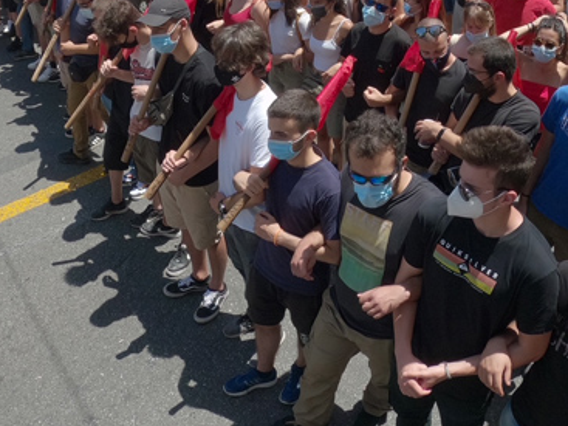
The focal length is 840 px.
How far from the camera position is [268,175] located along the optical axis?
409 centimetres

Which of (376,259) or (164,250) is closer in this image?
(376,259)

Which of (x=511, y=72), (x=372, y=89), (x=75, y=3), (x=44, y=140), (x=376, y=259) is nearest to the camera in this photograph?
(x=376, y=259)

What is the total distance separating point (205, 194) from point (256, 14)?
184 centimetres

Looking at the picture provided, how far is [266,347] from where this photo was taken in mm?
4590

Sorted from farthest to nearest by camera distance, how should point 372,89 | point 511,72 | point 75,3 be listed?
point 75,3, point 372,89, point 511,72

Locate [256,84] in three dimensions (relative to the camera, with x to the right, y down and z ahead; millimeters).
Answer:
(-147, -677, 4393)

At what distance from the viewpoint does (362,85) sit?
564 centimetres

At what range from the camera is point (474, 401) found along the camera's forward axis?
139 inches

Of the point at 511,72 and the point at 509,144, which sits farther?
the point at 511,72

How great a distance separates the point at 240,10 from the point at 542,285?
165 inches

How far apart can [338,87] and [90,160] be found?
3260mm

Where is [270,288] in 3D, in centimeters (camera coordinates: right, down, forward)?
(-7, 38, 432)

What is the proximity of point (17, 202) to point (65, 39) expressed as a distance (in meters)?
1.47

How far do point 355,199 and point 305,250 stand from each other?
1.18 feet

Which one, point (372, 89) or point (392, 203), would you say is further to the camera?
point (372, 89)

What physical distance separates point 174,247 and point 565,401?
139 inches

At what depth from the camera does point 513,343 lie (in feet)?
10.6

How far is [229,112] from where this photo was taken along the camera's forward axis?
4698 millimetres

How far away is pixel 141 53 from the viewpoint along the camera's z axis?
18.2 ft

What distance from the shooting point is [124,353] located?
5.11 meters

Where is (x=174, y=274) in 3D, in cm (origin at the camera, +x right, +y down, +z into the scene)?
(-74, 41, 571)

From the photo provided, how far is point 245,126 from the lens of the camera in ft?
14.4
